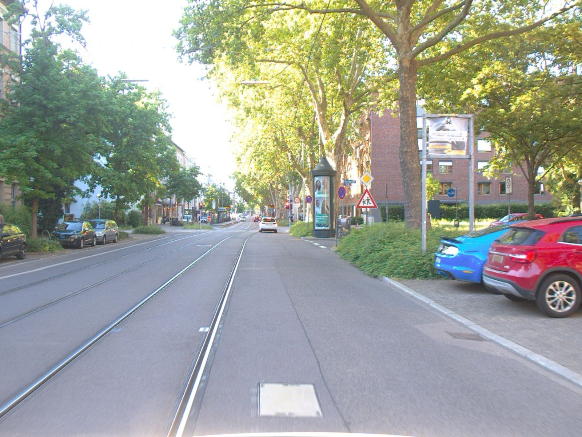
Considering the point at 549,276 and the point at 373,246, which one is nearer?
the point at 549,276

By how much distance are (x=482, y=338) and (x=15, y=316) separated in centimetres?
701

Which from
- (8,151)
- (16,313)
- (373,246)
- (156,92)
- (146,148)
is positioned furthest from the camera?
(156,92)

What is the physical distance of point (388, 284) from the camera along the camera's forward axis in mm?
13971

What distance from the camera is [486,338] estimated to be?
8232 millimetres

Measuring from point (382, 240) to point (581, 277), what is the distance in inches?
308

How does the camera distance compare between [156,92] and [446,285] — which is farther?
[156,92]

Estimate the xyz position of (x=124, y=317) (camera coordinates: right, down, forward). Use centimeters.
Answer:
(-251, 142, 882)

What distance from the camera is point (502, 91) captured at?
29.9m

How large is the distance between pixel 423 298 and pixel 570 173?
4252 centimetres

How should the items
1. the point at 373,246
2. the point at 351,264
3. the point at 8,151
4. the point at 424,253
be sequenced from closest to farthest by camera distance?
the point at 424,253, the point at 373,246, the point at 351,264, the point at 8,151

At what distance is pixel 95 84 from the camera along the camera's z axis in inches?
1015

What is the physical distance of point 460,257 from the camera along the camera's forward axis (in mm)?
12000

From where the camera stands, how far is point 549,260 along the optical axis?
9.40 meters

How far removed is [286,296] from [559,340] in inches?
199

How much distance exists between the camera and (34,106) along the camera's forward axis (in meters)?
26.9

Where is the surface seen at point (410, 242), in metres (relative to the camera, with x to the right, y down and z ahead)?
(3.36, 0.64, 16.52)

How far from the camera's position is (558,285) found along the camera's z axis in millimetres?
9497

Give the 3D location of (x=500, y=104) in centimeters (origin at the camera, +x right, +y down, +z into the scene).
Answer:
(1176, -609, 3322)

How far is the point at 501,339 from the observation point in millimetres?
8080

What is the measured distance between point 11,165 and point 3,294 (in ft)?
50.4

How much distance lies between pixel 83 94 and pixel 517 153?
22597 millimetres

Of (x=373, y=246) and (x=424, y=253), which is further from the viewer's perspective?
(x=373, y=246)
